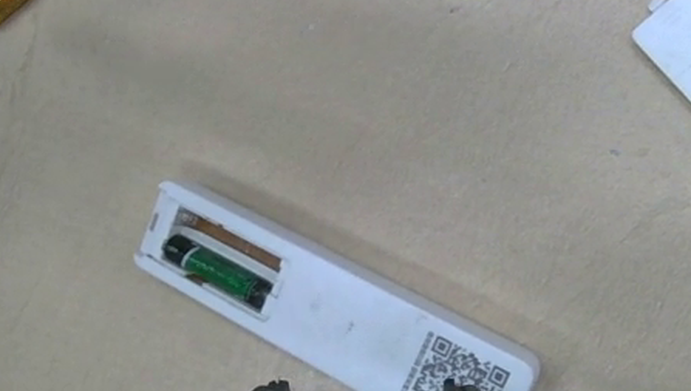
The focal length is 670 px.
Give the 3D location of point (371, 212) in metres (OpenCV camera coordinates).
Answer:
(0.010, 0.007, 0.239)

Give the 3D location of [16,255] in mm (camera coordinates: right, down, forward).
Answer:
(-146, 27, 303)

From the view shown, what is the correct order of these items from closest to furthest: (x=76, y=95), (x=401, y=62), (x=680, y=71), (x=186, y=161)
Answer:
(x=680, y=71)
(x=401, y=62)
(x=186, y=161)
(x=76, y=95)

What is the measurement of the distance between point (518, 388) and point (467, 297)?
0.039 m

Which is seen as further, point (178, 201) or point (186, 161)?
point (186, 161)

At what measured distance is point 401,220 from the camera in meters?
0.234

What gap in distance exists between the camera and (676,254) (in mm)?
199

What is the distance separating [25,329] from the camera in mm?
299

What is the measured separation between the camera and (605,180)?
20.9 centimetres

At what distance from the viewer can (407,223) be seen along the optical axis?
0.766ft

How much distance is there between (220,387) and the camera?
25.9cm

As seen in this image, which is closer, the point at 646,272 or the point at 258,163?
the point at 646,272

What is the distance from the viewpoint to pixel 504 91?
0.223 meters

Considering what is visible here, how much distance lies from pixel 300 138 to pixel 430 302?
7.9 centimetres

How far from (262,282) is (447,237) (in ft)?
0.216

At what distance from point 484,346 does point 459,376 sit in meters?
0.012

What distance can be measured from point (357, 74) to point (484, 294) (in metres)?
0.089

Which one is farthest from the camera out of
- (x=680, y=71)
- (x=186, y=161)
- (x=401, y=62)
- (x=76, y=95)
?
(x=76, y=95)

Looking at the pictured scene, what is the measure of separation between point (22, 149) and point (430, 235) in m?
0.189

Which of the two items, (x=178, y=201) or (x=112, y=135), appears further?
(x=112, y=135)

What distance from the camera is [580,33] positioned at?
21.5 centimetres

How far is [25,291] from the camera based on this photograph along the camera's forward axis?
0.300 metres

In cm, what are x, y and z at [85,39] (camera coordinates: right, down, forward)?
(-10.8, -6.4, 29.3)
